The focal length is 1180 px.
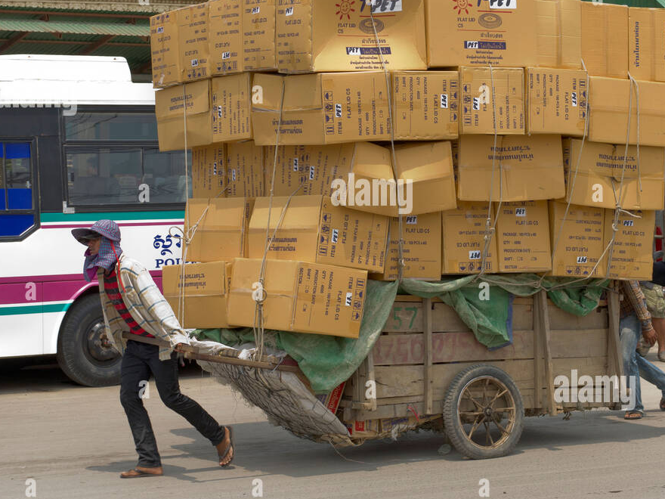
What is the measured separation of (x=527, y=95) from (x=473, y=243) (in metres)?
1.08

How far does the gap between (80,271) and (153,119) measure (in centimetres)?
188

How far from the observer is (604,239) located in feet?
28.2

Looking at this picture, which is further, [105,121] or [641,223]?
[105,121]

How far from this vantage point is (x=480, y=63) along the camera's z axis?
8.01 m

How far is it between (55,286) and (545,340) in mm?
6036

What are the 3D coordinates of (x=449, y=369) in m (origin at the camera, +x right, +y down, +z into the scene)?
(0.82, 0.84, 8.27)

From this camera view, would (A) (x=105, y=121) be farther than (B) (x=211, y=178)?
Yes

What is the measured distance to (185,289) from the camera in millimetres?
8295

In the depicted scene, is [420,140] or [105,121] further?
[105,121]

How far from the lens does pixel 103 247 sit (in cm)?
805

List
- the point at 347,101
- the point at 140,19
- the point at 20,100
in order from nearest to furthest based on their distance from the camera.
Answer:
the point at 347,101 → the point at 20,100 → the point at 140,19

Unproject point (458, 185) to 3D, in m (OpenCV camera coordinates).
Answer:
(0.85, -0.43, 8.00)

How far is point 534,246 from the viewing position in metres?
8.33

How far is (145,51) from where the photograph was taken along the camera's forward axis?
19624mm

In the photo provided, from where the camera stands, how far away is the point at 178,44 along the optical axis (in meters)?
8.66

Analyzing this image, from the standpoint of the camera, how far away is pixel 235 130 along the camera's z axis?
8.17m

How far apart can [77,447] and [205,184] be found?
7.68 ft

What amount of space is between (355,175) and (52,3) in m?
10.3

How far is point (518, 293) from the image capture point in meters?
8.34

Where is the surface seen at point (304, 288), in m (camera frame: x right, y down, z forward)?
(-0.18, 0.25, 7.62)

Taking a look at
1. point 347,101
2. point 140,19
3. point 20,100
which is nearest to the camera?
point 347,101

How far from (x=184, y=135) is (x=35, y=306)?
4.47 metres
